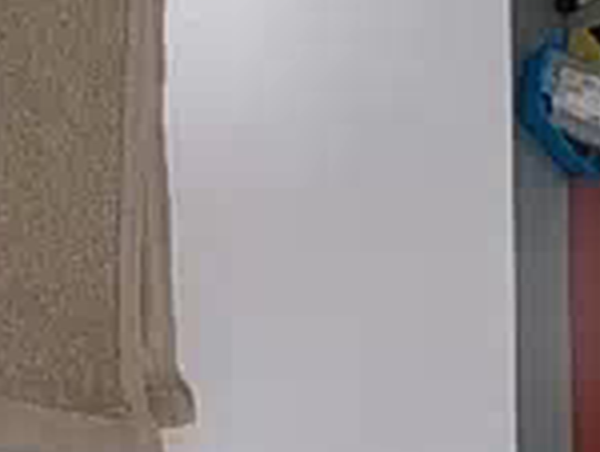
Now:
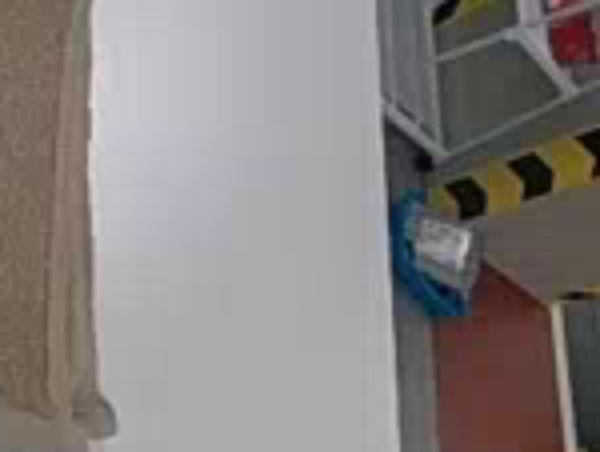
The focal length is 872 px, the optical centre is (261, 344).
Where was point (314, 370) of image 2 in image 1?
[421, 312]
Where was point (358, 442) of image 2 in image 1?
[468, 387]
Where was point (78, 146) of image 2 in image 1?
[148, 95]
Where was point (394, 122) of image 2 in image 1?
out of view
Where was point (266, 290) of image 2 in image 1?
[368, 228]
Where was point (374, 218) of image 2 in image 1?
[496, 127]
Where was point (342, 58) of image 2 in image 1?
out of view
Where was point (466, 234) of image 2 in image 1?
out of view
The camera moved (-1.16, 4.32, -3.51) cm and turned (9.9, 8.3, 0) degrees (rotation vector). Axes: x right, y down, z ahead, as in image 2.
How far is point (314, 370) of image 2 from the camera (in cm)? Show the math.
Same point in image 1: (421, 312)
Lens distortion: small
Corrected for the turn = (421, 312) rotated by (-9.9, -8.3, 0) degrees = (293, 463)
Shift in y = 463 - 370 = 93 px
Pixels from centre = 463 - 344 = 119 px
Depth = (focal length · move down - pixels from centre · move ahead) / shift = (872 · 4.32 - 119 · (-3.51)) / 93 = (3767.04 - (-417.69)) / 93 = 4184.73 / 93 = 45.0 cm
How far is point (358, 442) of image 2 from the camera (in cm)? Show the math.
Same point in image 1: (468, 387)
Lens distortion: small
Corrected for the turn = (468, 387) rotated by (-9.9, -8.3, 0) degrees = (341, 538)
Shift in y = 538 - 442 = 96 px
Pixels from centre = 538 - 344 = 194 px
Depth = (focal length · move down - pixels from centre · move ahead) / shift = (872 · 4.32 - 194 · (-3.51)) / 96 = (3767.04 - (-680.94)) / 96 = 4447.98 / 96 = 46.3 cm
